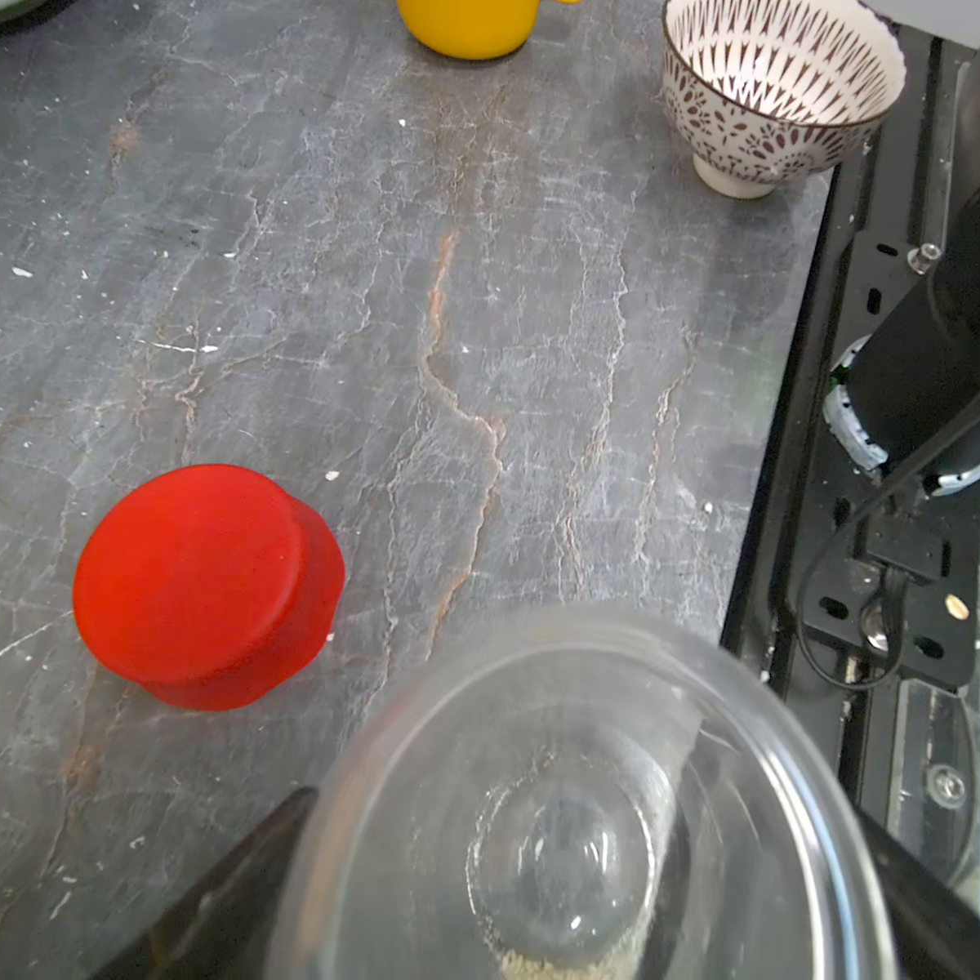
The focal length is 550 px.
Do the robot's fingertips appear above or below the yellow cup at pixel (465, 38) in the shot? below
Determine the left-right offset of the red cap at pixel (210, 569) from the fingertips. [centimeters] 10.4 cm left
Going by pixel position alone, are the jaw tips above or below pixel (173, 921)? above
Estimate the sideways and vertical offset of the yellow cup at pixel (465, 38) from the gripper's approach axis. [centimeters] 5.2 cm left / 16.2 cm up
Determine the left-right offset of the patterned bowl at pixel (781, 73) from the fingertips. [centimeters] 11.8 cm right
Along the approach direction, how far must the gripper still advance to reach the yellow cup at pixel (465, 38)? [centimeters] 31.1 cm
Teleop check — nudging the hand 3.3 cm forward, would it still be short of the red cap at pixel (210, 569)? yep
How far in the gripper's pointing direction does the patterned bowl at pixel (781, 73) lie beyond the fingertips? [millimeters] 293 mm
